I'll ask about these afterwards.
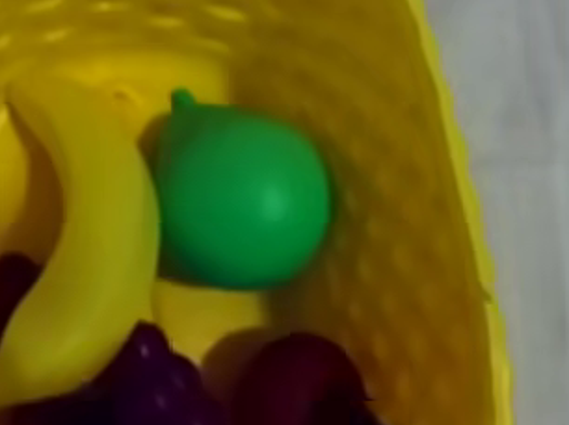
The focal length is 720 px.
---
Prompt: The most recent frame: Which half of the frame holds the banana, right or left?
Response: left

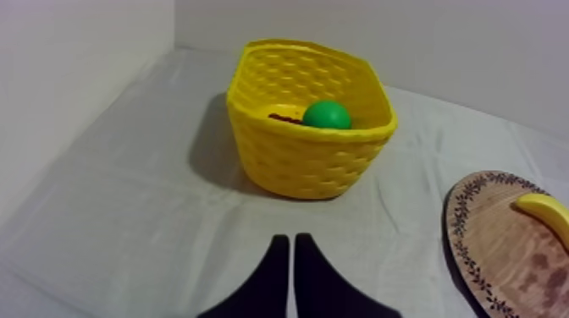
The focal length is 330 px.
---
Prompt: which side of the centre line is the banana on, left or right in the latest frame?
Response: right

